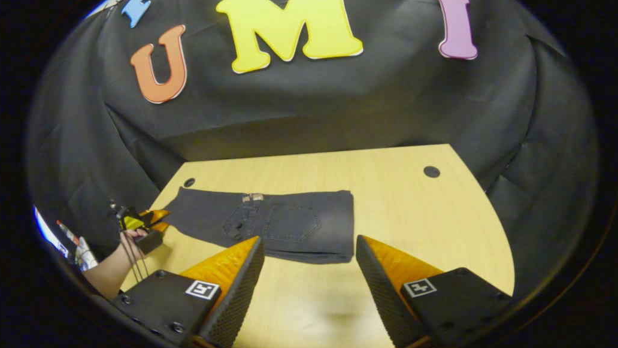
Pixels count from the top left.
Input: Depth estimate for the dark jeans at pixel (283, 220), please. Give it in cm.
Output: I'd say 45.0 centimeters.
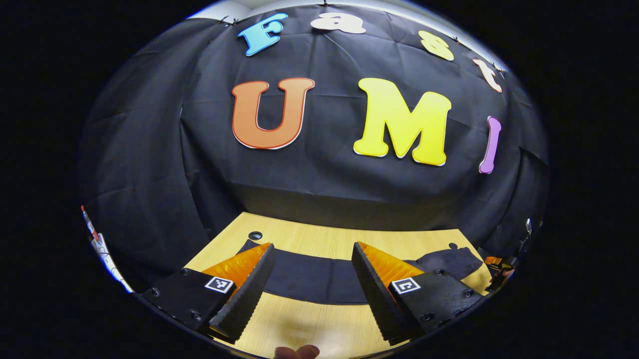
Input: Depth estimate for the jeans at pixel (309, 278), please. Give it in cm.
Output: I'd say 36.8 centimeters.
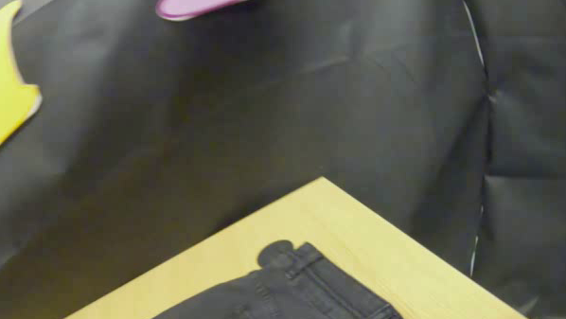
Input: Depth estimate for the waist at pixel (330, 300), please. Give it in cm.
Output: I'd say 25.0 centimeters.
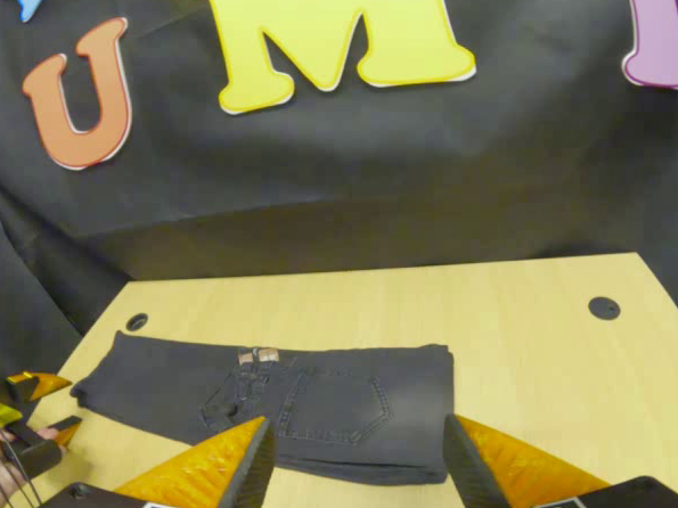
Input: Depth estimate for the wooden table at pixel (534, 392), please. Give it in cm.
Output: I'd say 38.5 centimeters.
